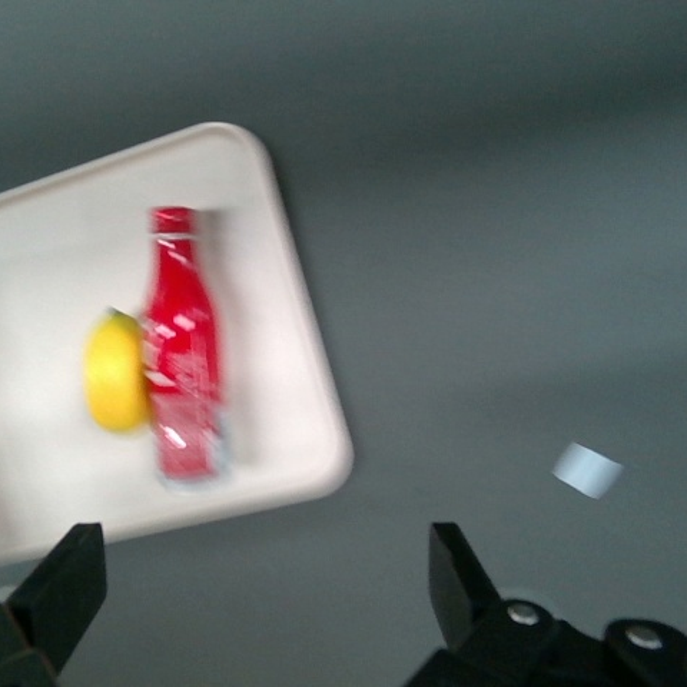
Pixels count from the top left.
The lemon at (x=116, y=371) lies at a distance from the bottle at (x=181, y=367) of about 4 cm.
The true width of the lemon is 4 cm.
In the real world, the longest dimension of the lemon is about 8 cm.
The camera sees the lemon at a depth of 36 cm.
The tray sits 39 cm from the camera.
